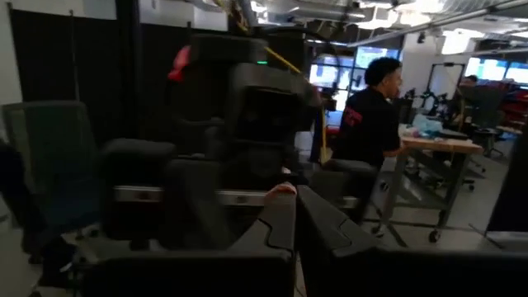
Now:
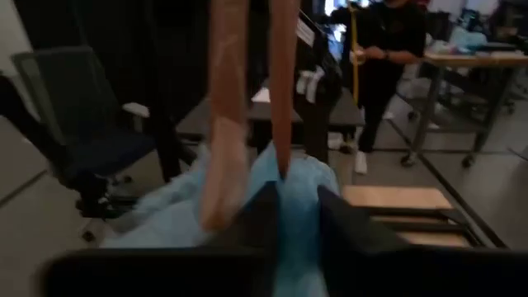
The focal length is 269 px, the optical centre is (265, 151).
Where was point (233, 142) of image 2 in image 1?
moved
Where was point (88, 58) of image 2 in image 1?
[78, 114]
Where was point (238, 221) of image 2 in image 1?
on the gripper
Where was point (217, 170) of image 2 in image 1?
moved
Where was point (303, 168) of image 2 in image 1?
moved
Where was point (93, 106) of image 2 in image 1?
[73, 159]
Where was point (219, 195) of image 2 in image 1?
moved
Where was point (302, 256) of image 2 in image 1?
moved
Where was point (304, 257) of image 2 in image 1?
moved
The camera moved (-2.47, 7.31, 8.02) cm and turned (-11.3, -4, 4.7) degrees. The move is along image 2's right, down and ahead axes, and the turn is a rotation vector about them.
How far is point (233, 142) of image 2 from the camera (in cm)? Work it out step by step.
In image 1: it moved, so can't triangulate
Depth: about 10.6 cm
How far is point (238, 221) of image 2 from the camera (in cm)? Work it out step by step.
In image 1: it moves with the camera, so can't triangulate
Depth: about 7.3 cm
